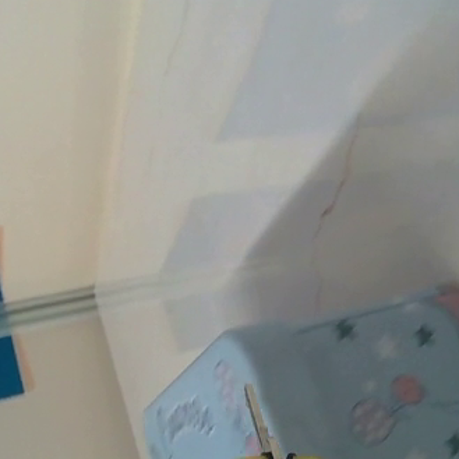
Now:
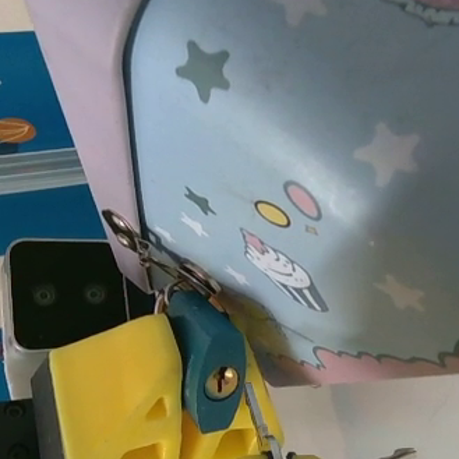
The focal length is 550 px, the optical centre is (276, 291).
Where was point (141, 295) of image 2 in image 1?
out of view
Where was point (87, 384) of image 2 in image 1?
out of view
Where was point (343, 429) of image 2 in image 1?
out of view
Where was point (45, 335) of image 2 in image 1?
out of view
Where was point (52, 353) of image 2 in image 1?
out of view
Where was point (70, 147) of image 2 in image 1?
out of view
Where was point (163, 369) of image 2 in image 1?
out of view
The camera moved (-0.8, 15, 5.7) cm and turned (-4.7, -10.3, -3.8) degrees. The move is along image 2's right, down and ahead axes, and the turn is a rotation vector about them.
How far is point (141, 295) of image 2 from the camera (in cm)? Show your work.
Match in image 1: out of view, so can't triangulate
Depth ≈ 21.6 cm
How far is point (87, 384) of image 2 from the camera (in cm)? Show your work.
Match in image 1: out of view, so can't triangulate
Depth ≈ 12.4 cm
